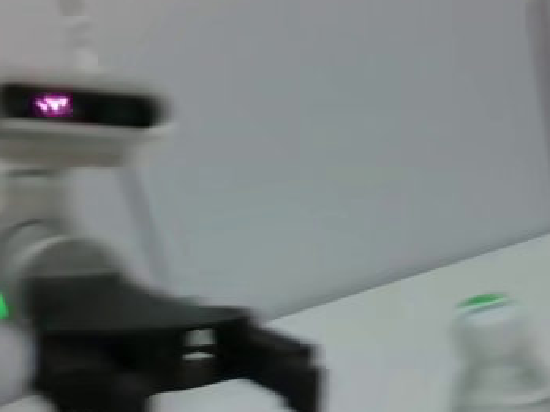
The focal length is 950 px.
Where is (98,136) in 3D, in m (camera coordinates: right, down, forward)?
(-0.087, -0.034, 0.481)

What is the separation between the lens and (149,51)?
0.813 meters

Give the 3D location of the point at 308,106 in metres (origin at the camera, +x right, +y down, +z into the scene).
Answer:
(0.030, -0.089, 0.854)

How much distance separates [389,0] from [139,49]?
0.725 feet

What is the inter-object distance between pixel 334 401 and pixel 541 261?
10.88 inches

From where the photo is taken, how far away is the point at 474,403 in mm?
412

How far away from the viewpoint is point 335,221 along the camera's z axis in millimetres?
890

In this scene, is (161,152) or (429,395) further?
(161,152)

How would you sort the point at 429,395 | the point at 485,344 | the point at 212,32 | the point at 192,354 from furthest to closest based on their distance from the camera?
the point at 212,32 → the point at 429,395 → the point at 192,354 → the point at 485,344

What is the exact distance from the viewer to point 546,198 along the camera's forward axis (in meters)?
0.934

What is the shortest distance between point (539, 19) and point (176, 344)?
56.8 cm

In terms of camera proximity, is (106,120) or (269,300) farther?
(269,300)

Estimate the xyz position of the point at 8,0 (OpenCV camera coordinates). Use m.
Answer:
(-0.209, -0.162, 0.776)

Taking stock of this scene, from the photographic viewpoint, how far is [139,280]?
0.862 m

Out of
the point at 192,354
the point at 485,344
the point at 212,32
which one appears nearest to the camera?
the point at 485,344

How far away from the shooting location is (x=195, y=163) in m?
0.847

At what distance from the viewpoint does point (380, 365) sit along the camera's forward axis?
753 mm

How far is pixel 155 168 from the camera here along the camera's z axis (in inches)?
33.12

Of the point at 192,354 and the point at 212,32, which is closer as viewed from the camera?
the point at 192,354

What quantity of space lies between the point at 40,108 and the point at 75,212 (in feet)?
1.241

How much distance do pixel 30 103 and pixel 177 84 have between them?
368 millimetres

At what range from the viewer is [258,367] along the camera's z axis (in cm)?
45.4

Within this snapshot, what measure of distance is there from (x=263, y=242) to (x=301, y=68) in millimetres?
162
